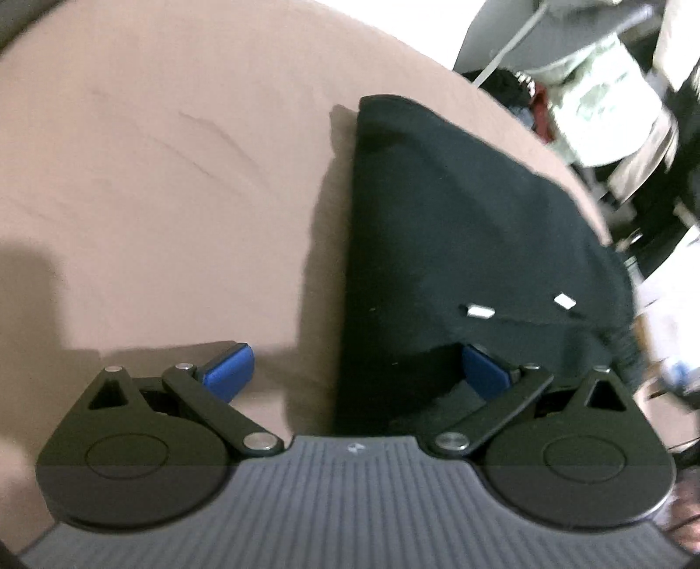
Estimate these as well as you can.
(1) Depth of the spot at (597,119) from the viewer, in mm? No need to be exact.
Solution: about 707mm
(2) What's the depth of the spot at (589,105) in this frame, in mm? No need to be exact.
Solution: about 693mm
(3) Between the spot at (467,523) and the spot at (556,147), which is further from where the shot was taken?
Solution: the spot at (556,147)
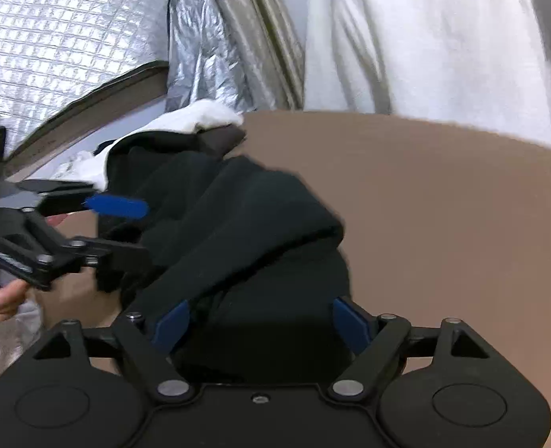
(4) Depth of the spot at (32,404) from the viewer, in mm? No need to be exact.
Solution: about 37mm
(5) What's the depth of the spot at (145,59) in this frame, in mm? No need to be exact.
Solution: about 1093mm
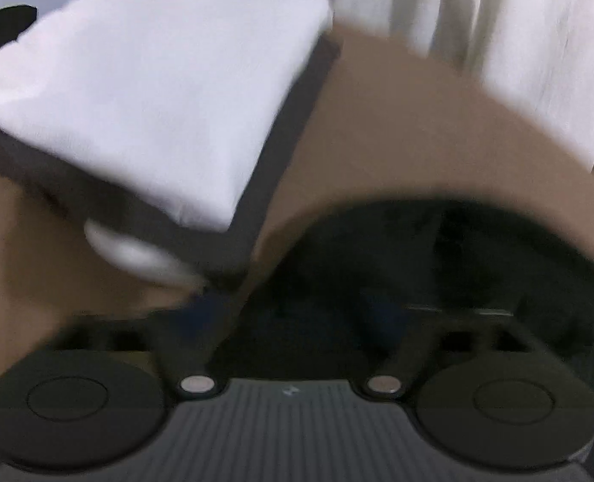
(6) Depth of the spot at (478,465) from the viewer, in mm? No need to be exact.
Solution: about 39mm
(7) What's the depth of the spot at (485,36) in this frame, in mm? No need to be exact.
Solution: about 528mm
